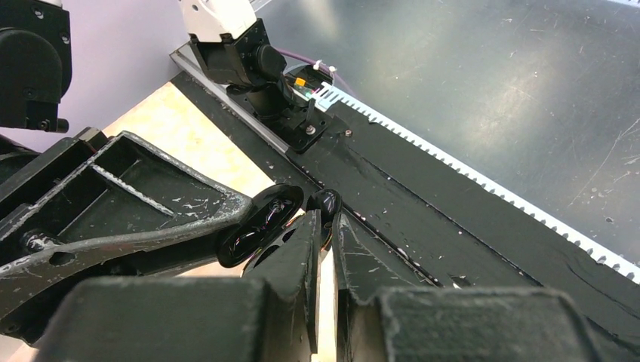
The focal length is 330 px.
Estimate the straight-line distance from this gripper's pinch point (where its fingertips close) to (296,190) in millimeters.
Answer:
28

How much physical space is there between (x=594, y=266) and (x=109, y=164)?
384 mm

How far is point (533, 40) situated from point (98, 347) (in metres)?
0.566

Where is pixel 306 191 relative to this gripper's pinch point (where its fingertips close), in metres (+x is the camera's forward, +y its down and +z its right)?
(0.270, -0.006, -0.024)

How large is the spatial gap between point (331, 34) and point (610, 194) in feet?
1.494

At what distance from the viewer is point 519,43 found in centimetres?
45.3

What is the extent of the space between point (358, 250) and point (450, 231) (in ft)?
0.898

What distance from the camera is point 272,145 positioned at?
1.539ft

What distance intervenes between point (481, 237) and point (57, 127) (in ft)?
1.192

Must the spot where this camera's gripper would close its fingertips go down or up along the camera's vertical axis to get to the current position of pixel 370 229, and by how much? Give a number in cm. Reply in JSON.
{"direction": "down", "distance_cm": 3.5}

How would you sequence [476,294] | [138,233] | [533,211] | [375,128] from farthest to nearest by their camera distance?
[375,128], [533,211], [138,233], [476,294]

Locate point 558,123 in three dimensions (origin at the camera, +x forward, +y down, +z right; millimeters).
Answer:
(376, -67, 271)

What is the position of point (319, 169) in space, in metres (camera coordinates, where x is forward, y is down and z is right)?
(0.425, -0.015, -0.007)

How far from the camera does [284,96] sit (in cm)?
45.3

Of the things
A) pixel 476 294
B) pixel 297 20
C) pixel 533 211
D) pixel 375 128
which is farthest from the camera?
pixel 297 20

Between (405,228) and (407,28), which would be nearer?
(405,228)

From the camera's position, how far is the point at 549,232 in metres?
0.315

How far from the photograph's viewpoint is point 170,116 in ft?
1.831

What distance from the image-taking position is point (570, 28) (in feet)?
1.461

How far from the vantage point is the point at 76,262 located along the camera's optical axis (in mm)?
138

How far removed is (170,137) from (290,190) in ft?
1.441

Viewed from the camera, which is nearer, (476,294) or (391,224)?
(476,294)

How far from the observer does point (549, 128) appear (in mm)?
375

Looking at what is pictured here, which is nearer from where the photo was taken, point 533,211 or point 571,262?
point 571,262

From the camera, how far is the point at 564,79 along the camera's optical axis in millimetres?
405

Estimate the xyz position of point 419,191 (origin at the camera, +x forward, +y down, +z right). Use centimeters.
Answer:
(37.2, 1.1, 10.7)

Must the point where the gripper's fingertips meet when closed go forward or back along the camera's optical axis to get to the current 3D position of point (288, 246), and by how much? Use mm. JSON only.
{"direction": "back", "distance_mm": 46}
